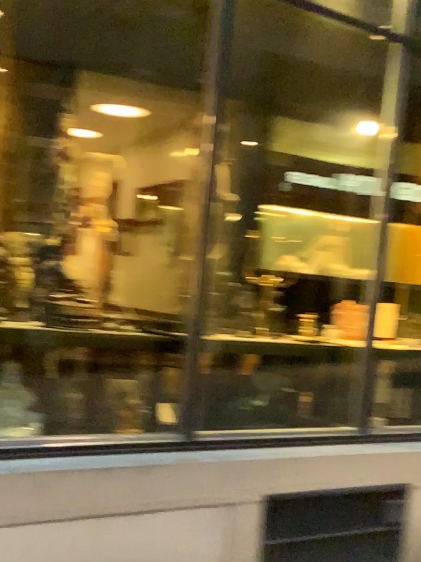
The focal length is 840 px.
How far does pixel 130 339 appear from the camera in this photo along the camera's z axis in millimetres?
2582

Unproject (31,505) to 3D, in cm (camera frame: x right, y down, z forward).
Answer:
(-47, 59, 217)

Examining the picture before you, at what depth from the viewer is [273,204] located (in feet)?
10.4

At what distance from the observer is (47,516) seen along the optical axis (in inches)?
86.7

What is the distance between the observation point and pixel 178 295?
2.55 m

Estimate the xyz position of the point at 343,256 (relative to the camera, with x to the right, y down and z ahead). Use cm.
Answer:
(53, -10, 334)

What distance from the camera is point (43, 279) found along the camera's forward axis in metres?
2.71

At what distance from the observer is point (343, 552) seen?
2806 millimetres

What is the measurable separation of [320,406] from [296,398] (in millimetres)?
107

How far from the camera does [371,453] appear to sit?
285cm

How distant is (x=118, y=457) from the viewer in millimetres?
2362

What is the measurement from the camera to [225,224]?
9.83ft

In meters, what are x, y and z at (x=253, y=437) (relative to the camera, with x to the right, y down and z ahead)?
(0.14, 0.52, 2.76)
